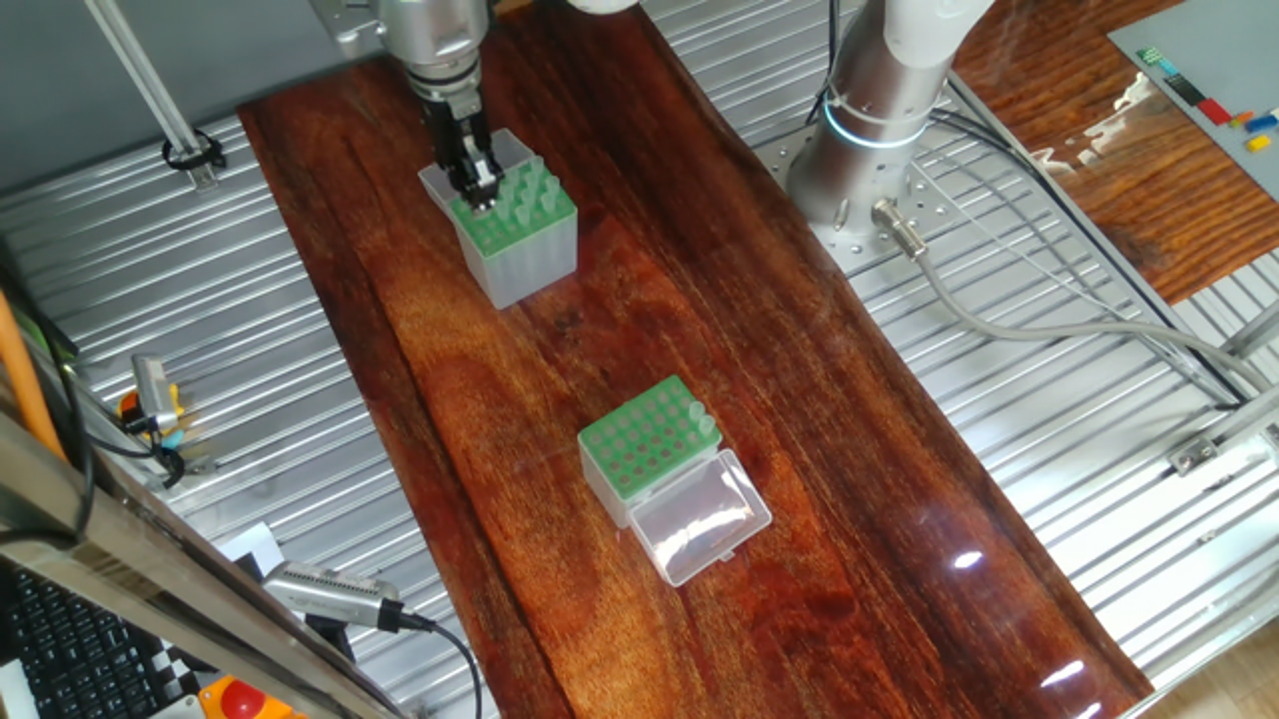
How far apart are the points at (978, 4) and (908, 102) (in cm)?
13.5
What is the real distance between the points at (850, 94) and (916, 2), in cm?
16.3
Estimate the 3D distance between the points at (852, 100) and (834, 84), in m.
0.036
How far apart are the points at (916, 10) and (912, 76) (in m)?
0.100
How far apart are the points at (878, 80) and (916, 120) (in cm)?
8.9
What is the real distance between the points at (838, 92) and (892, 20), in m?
0.147
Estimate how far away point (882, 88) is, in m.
1.003
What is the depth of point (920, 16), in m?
0.900
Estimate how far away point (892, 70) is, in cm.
97.8
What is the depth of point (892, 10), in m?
0.903
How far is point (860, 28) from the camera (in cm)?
98.2
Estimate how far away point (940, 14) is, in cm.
90.3
